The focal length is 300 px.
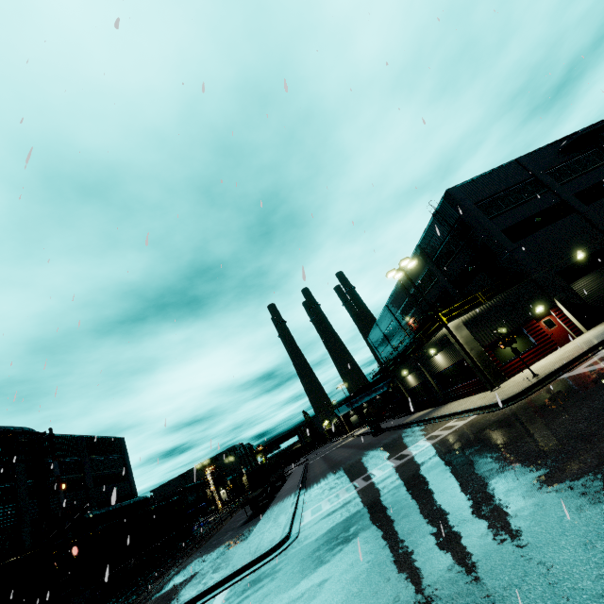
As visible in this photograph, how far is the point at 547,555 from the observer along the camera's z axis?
14.0ft

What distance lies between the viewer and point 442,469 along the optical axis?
34.7ft

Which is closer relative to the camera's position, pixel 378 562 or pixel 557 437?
pixel 378 562

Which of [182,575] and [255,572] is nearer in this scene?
[255,572]

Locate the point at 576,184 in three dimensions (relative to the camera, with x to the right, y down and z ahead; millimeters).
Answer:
(24256, -10395, 26719)

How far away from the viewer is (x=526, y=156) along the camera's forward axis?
28375 millimetres

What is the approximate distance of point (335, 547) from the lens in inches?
356

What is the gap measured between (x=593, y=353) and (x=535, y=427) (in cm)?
852

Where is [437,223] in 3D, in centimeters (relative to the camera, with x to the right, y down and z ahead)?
(1331, -775, 2969)

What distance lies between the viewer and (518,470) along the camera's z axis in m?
7.28

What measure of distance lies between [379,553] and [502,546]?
3.23 metres

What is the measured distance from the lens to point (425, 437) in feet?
59.6

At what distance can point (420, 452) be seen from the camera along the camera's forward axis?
49.1ft

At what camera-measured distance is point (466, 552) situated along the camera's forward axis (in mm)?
5359

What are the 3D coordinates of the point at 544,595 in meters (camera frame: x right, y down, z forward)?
(2.98, 3.61, 3.72)

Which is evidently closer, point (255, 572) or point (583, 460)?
point (583, 460)

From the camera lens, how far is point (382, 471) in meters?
15.6

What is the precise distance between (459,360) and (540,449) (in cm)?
1547

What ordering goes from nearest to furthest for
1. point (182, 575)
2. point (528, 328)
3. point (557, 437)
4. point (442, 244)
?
1. point (557, 437)
2. point (182, 575)
3. point (528, 328)
4. point (442, 244)

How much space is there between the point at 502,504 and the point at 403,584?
2.59 metres

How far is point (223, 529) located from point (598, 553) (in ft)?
115

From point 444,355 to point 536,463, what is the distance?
17.5m

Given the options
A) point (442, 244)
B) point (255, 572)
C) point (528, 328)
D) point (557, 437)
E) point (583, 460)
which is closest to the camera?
point (583, 460)
